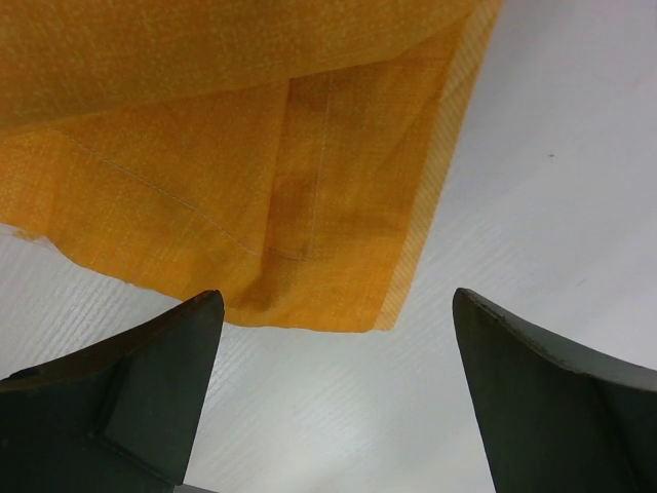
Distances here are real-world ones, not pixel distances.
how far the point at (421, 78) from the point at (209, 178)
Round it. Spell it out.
nine centimetres

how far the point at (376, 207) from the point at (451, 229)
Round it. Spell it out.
four centimetres

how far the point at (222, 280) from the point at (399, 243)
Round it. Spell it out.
eight centimetres

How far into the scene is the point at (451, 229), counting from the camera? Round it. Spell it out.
eighteen centimetres

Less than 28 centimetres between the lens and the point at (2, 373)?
yes

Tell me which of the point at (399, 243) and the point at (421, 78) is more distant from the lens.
the point at (399, 243)

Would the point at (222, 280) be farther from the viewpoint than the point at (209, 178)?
yes

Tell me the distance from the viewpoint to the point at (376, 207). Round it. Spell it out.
seventeen centimetres

